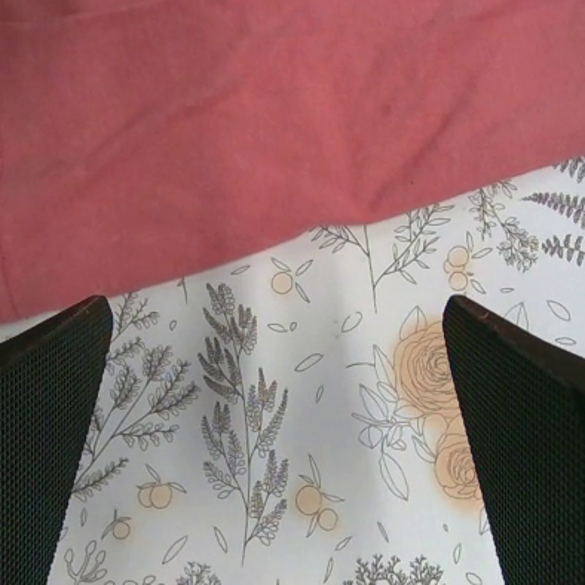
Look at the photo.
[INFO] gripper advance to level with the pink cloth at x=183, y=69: 13.7 centimetres
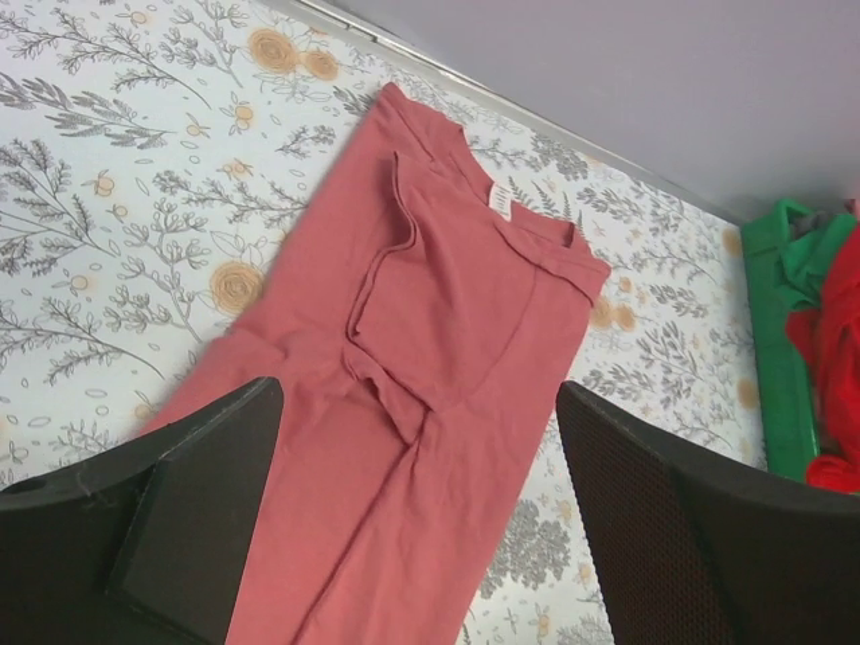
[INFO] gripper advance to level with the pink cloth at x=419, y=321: 19.7 centimetres
